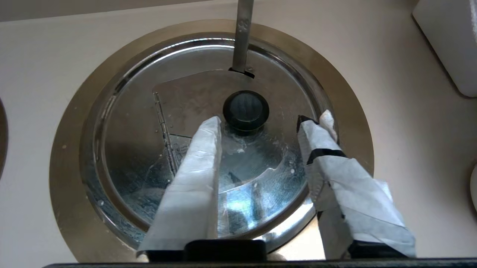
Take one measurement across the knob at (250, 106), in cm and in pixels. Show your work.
Real size ≈ 4.3 cm
Edge pixels: (228, 124), (263, 97)
Apparent size = √((263 - 228)² + (124 - 97)²) = 44 px
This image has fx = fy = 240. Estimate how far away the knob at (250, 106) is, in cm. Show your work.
Distance from the camera = focal length × real size / apparent size = 240 × 4.3 / 44 = 23.5 cm
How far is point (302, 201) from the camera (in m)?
0.205
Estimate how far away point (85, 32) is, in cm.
30.1
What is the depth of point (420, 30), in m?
0.314
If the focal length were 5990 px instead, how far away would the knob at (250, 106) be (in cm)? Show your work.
Distance from the camera = focal length × real size / apparent size = 5990 × 4.3 / 44 = 585.4 cm
